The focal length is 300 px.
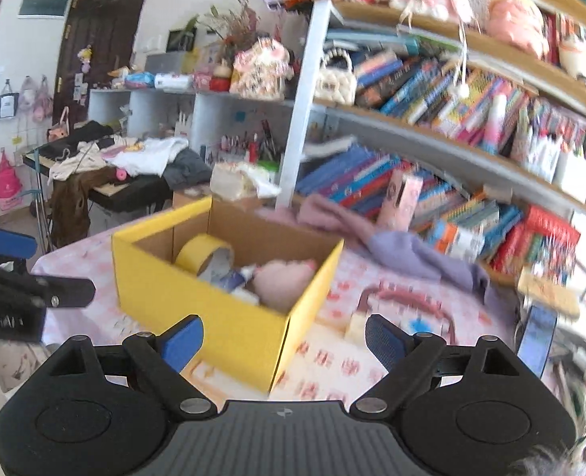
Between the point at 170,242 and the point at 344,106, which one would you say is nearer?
the point at 170,242

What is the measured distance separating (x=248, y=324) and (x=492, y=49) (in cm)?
81.1

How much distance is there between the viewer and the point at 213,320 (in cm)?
28.8

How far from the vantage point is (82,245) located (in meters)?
0.478

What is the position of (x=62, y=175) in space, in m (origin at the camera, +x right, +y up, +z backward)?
(-0.726, 0.205, -0.727)

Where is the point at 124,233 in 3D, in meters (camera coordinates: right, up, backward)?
(-0.209, 0.007, -0.330)

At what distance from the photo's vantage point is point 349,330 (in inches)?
16.01

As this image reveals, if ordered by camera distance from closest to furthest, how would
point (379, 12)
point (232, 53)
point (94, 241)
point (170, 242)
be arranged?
point (170, 242) < point (94, 241) < point (379, 12) < point (232, 53)

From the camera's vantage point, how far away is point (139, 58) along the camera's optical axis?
125.7 centimetres

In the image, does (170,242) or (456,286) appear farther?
(456,286)

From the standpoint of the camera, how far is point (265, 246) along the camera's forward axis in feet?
1.587

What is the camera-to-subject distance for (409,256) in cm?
63.9

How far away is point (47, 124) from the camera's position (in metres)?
1.749

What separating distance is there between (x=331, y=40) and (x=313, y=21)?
7.3 centimetres

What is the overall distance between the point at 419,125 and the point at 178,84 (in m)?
0.871

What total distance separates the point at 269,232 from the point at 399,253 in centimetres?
32.3

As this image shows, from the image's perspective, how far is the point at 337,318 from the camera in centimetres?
46.2

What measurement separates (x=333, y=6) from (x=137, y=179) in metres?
0.738

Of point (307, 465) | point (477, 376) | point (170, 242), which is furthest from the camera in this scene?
point (170, 242)

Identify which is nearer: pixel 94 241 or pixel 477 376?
pixel 477 376

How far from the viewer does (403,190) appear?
67.8 cm

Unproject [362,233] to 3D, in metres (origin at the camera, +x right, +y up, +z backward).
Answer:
(0.158, 0.011, -0.670)

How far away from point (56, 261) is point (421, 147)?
99.1cm
